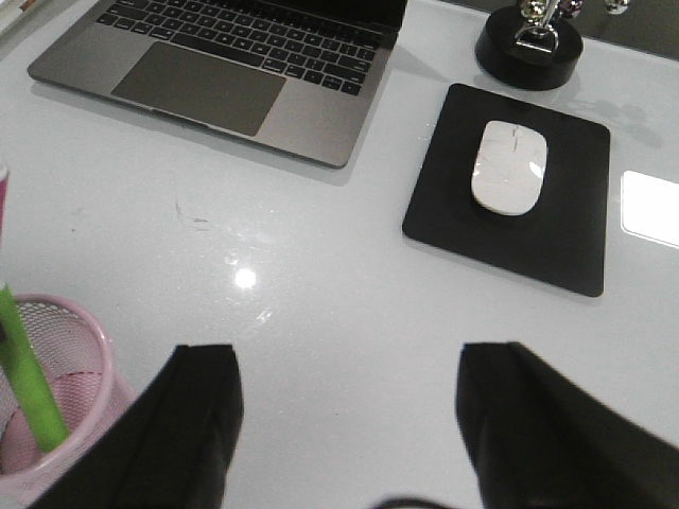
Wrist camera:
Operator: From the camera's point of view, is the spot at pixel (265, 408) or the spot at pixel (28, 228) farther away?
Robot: spot at pixel (28, 228)
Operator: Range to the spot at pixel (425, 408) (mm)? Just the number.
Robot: 346
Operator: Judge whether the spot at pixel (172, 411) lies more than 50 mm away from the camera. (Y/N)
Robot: Y
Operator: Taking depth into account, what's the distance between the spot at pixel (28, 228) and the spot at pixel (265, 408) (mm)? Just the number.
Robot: 226
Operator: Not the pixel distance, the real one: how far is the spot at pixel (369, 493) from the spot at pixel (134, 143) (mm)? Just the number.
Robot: 333
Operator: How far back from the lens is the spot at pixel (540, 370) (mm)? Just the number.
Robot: 97
